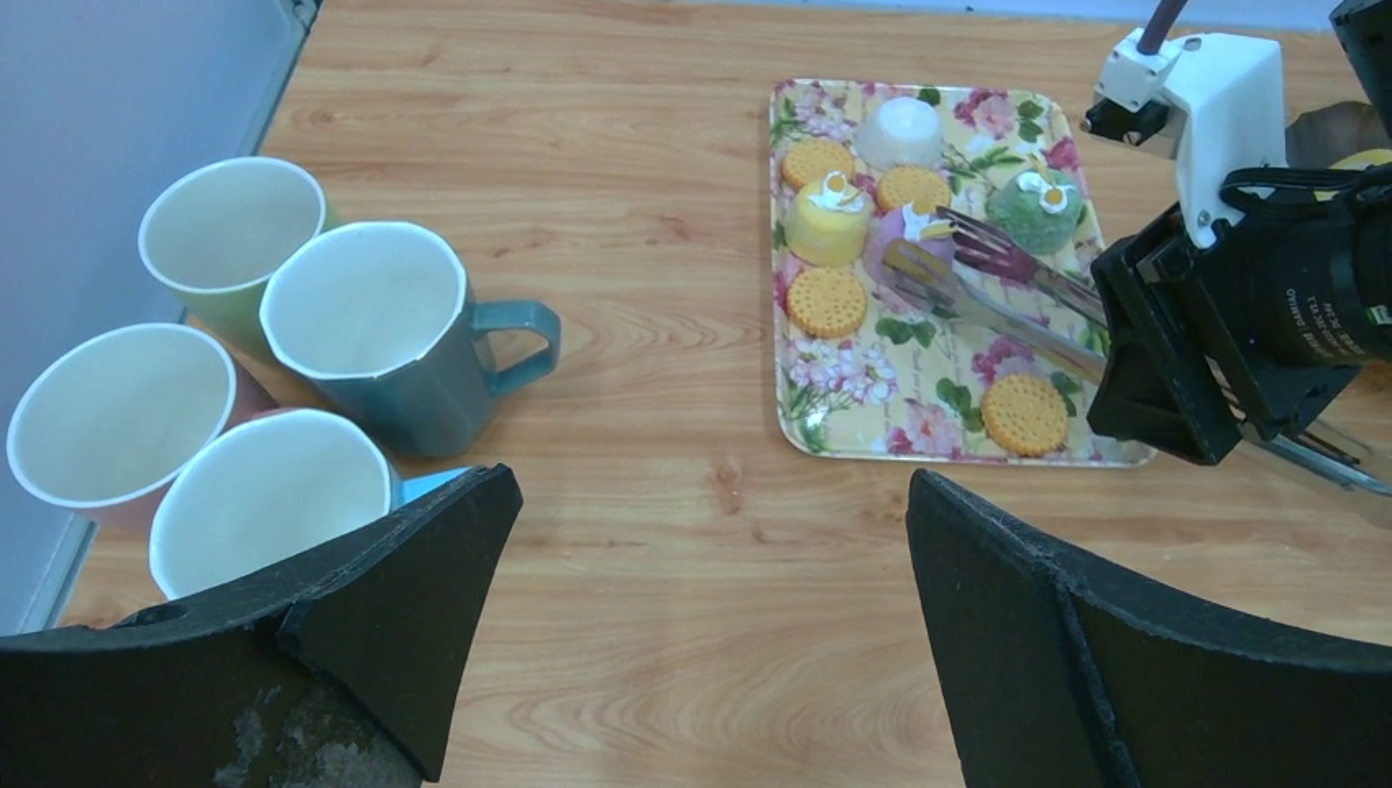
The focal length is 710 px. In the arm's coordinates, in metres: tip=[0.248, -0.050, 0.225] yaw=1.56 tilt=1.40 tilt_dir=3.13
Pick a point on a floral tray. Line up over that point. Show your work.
Floral tray: at (882, 386)
Spot straight below the gripper: (693, 660)
Error right in the picture ≈ 0.107 m
Error up in the picture ≈ 0.150 m
Picture right, in the arm's axes = (cos(yaw), sin(yaw)) = (cos(1.56), sin(1.56)) = (0.011, 1.000)
Picture up, in the arm's axes = (-sin(yaw), cos(yaw)) = (-1.000, 0.011)
Move = error right · picture right + error up · picture up = 0.107 · (0.011, 1.000) + 0.150 · (-1.000, 0.011) = (-0.149, 0.109) m
Target = tip + move = (0.248, -0.050) + (-0.149, 0.109) = (0.099, 0.059) m
Length of the move = √((-0.149)² + 0.109²) = 0.185 m
Already lined up (within 0.02 m)? 0.185 ≥ 0.02, so no
